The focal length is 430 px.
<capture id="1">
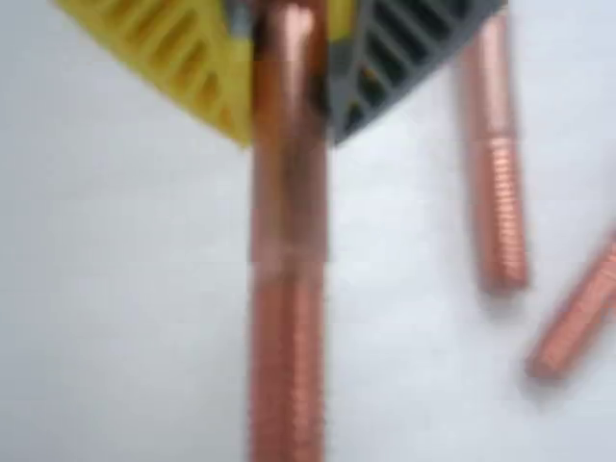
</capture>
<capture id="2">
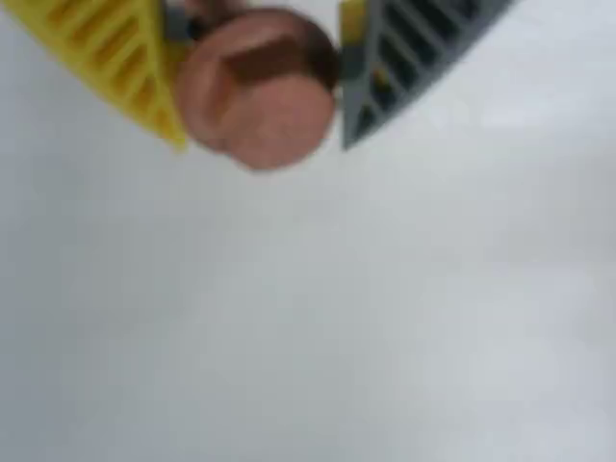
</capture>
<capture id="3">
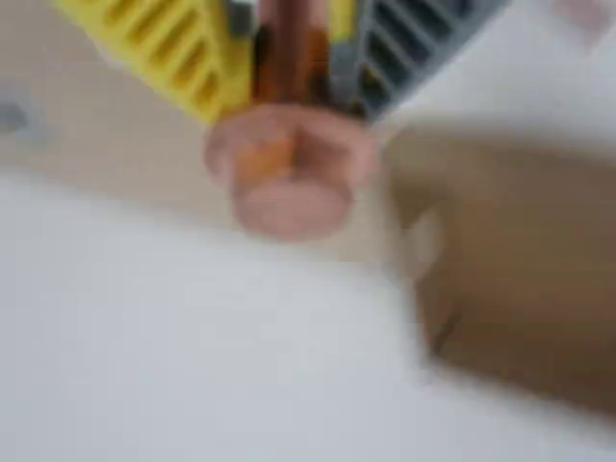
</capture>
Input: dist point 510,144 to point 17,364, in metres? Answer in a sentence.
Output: Measured point to point, point 510,144 and point 17,364 are 0.454m apart.
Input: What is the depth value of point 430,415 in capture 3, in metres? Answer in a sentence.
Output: Point 430,415 in capture 3 lies at roughly 0.446m from the camera.
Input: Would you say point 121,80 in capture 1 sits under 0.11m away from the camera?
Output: No
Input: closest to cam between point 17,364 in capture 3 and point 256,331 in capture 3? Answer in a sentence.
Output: Of point 256,331 in capture 3 and point 17,364 in capture 3, the one nearer the lens is point 17,364 in capture 3.
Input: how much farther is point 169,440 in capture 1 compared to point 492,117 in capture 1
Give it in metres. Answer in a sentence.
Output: Along the viewing axis, point 169,440 in capture 1 lies beyond point 492,117 in capture 1 by 0.076m.
